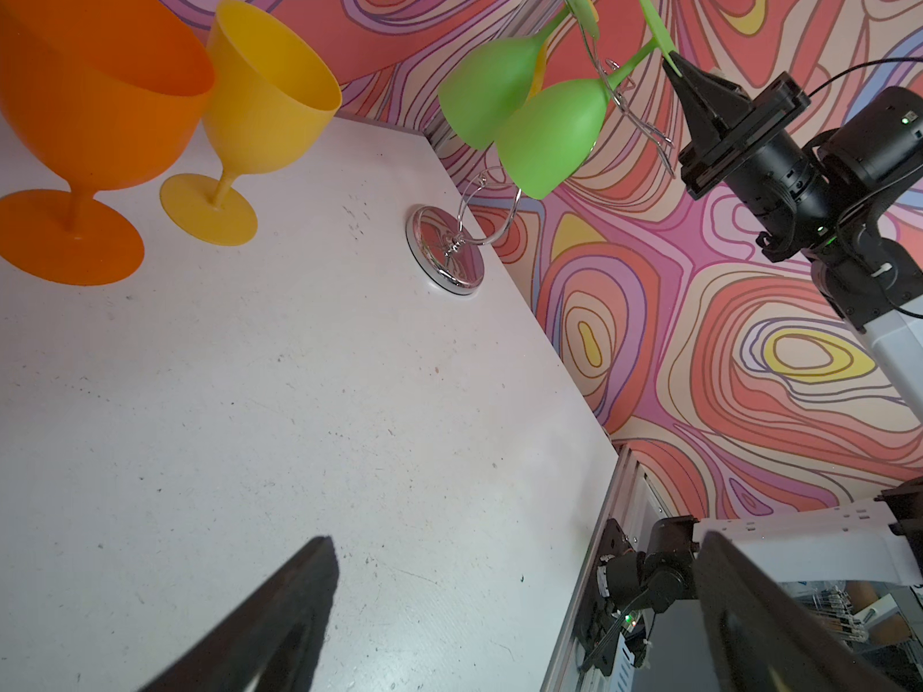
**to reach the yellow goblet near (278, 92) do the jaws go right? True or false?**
False

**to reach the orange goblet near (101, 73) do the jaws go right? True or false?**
False

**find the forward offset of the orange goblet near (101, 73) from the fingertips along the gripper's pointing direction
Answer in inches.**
5.9 inches

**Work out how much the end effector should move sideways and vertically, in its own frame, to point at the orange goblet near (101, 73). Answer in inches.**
Left by 7.3 inches, then up by 4.3 inches

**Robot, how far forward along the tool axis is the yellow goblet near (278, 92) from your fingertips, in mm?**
245 millimeters

